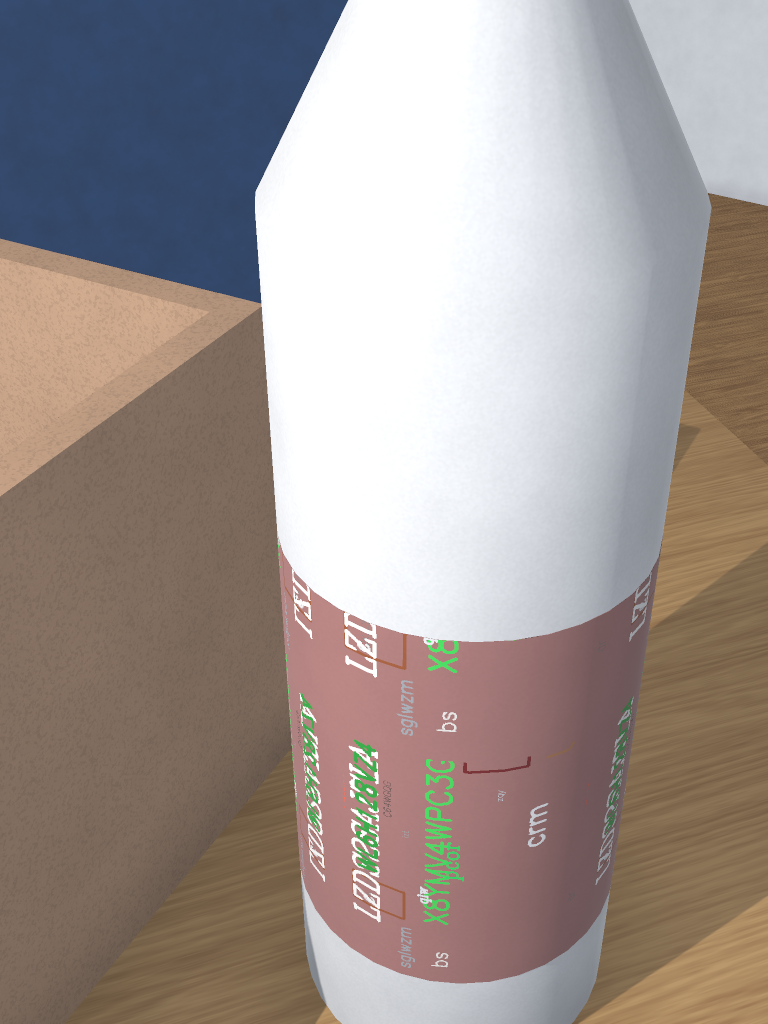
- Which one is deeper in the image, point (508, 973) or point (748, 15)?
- Point (748, 15).
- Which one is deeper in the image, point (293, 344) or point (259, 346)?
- Point (259, 346).
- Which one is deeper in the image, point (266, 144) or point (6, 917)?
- Point (266, 144).
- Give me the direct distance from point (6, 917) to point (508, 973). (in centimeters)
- 12.8 centimeters.
